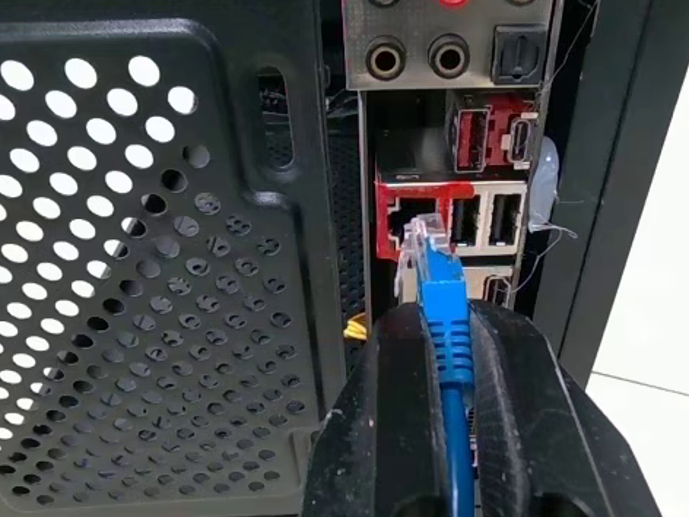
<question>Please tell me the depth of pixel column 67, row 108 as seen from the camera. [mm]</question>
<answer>106 mm.</answer>
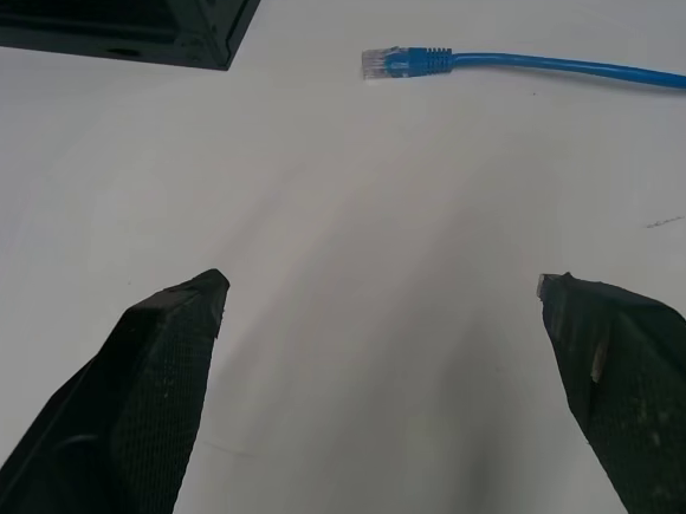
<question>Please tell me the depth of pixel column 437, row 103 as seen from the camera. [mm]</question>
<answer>198 mm.</answer>
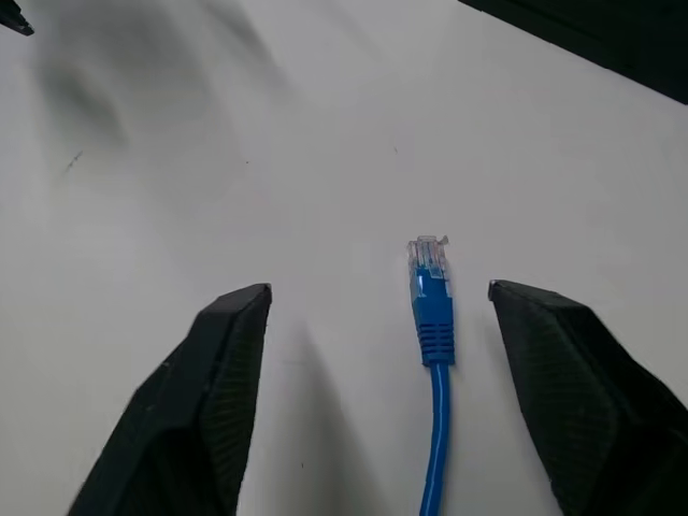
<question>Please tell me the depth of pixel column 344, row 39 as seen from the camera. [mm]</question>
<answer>205 mm.</answer>
